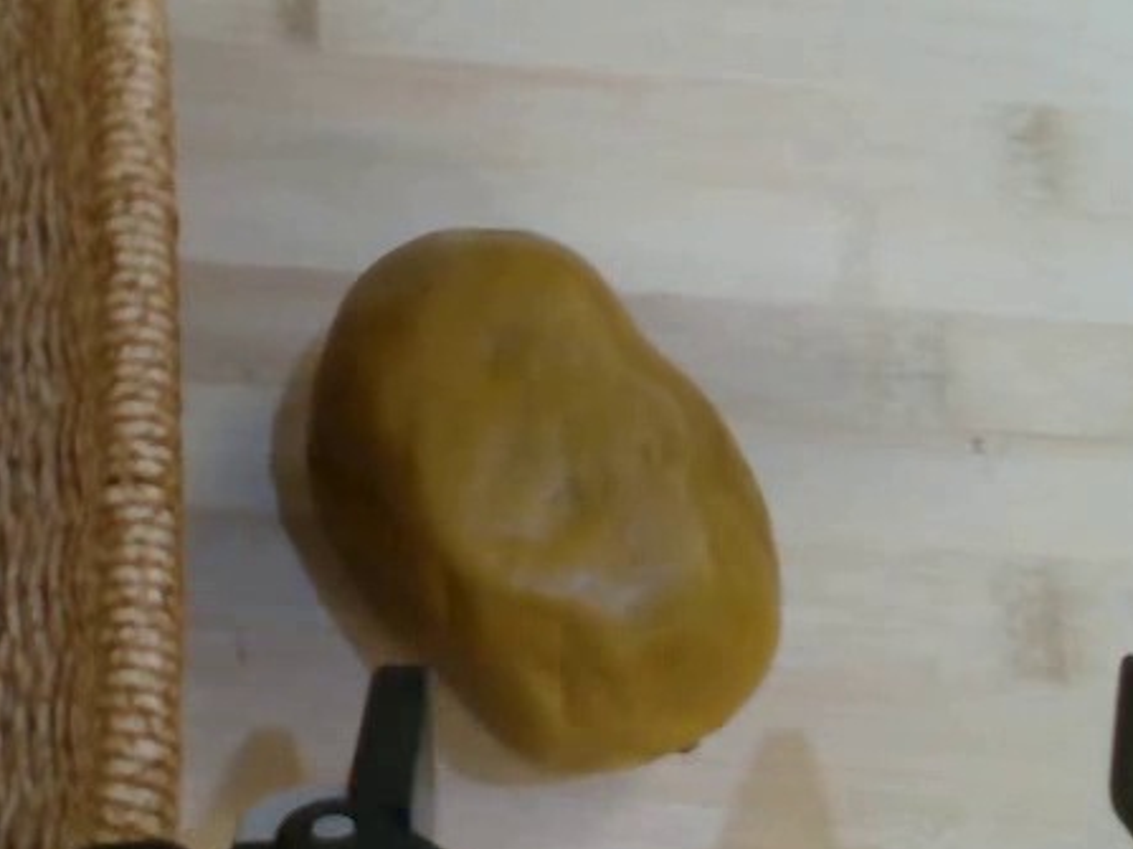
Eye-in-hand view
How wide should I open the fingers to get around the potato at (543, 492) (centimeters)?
I'd estimate 9.0 centimeters.

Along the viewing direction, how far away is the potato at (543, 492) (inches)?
8.8 inches, roughly.

